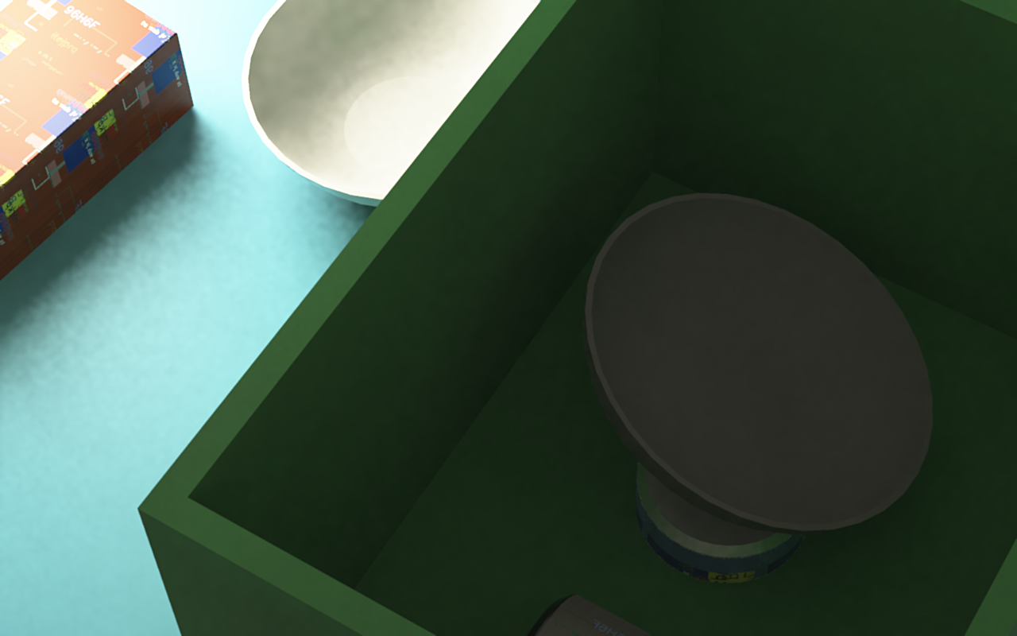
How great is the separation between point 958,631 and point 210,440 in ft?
1.272

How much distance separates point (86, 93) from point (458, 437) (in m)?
0.271

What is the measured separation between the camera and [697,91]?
3.524ft

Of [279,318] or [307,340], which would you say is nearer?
[307,340]

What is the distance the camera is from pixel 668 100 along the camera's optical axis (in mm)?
1094

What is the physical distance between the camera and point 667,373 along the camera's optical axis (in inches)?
39.42

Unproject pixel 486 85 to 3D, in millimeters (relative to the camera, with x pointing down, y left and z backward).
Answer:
(-99, 9, -904)

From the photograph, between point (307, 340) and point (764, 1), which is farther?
point (764, 1)

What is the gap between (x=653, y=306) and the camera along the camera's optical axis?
1.014m

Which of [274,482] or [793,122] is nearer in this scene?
[274,482]

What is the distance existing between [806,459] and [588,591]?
0.121 m

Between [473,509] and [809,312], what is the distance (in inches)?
7.51

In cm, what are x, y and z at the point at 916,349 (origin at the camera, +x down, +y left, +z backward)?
(1.5, -19.5, -101.2)

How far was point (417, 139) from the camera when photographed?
1163mm

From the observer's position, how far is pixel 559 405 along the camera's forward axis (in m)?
1.068

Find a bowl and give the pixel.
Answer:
(755, 365)

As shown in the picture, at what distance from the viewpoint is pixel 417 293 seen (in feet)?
3.002

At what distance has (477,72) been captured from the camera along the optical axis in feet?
3.883
